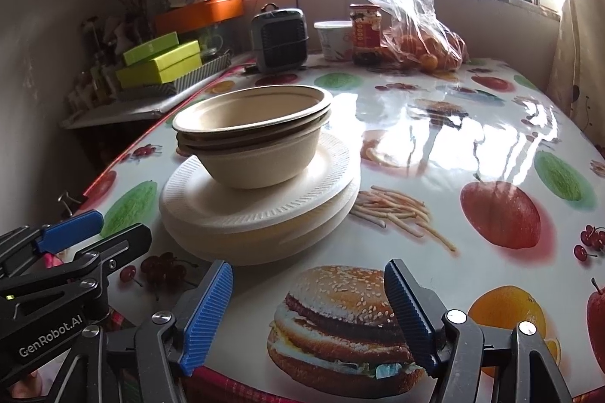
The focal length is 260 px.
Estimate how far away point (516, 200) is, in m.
0.185
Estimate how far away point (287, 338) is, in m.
0.134
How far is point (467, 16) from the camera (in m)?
0.519
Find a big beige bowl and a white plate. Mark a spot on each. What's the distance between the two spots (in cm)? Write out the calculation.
Big beige bowl: at (269, 164), depth ≈ 17.5 cm
White plate: at (210, 207), depth ≈ 19.5 cm
Offset in the image plane ≈ 5.8 cm
Depth offset = 19.5 − 17.5 = 2.0 cm
Straight-line distance = √(offset in the image plane² + depth offset²) = √(5.8² + 2.0²) = 6.1 cm
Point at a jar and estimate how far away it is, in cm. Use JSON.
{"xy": [365, 17], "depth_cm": 42.9}
